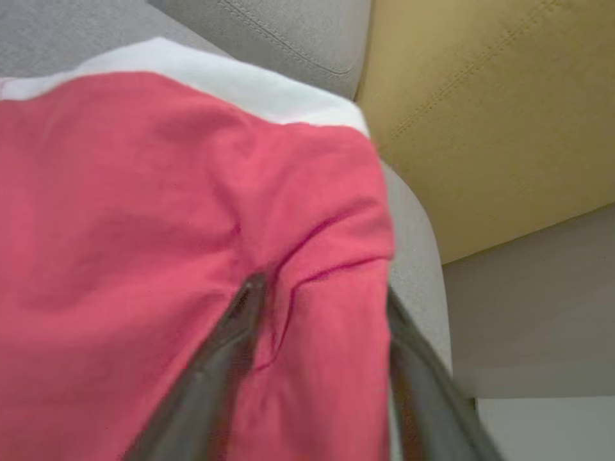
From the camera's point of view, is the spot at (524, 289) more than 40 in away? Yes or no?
no
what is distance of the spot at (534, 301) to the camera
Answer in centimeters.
About 44.7 cm from the camera.
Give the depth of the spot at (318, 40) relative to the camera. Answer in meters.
Around 0.394 m.
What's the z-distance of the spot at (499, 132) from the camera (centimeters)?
The camera is 33.0 cm from the spot at (499, 132).
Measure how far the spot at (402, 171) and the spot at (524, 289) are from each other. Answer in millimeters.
Straight line: 274 mm.
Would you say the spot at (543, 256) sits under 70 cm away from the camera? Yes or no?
yes
